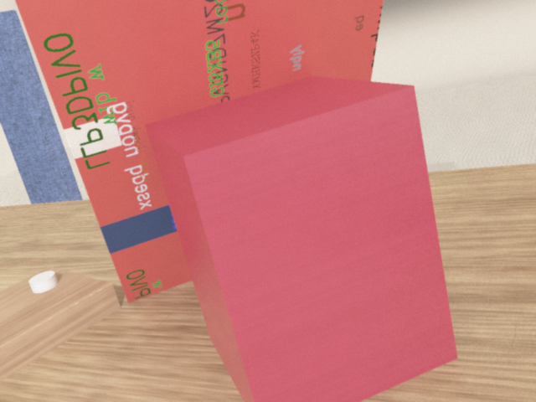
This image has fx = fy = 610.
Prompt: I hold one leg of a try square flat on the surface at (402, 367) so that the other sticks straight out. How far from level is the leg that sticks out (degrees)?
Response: 0 deg

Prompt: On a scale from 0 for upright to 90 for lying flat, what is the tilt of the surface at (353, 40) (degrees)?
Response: 34 deg

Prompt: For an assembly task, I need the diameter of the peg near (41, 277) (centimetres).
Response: 1.7 centimeters

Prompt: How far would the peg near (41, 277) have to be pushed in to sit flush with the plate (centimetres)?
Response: 0.7 centimeters

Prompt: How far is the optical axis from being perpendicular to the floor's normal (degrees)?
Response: 18 deg

